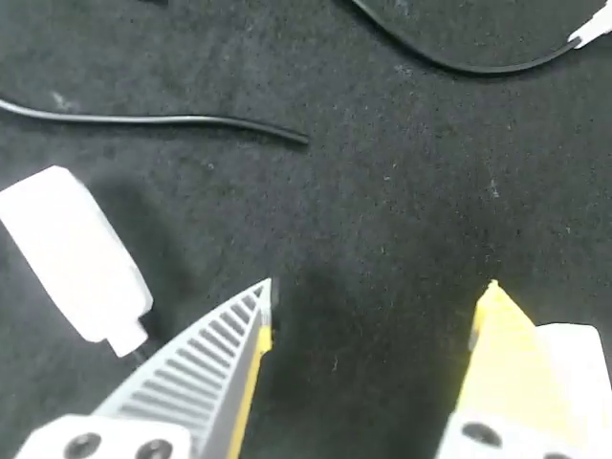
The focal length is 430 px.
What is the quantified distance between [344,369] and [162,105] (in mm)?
121

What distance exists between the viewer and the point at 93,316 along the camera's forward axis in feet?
0.408

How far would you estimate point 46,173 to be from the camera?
0.130 m

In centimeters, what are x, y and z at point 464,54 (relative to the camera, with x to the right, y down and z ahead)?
(7.4, -7.7, 19.3)

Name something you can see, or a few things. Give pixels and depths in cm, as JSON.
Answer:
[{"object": "white block", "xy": [76, 253], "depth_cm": 12.5}]

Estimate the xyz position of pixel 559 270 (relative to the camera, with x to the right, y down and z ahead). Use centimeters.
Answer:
(11.4, 1.9, 18.9)

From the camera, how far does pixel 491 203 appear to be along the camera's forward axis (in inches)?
7.34

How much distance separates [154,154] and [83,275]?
0.055 m

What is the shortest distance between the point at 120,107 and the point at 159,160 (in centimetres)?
2.4

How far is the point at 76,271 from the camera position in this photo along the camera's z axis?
124 millimetres

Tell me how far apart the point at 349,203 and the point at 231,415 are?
0.334ft

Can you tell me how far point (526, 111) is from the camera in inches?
7.73

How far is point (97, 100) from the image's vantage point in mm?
158

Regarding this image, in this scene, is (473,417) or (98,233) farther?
(98,233)

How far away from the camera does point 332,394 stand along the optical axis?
162mm

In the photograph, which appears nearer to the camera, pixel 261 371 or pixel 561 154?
pixel 261 371

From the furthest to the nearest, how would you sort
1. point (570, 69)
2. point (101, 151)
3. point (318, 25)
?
point (570, 69) → point (318, 25) → point (101, 151)

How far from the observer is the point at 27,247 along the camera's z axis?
122 millimetres
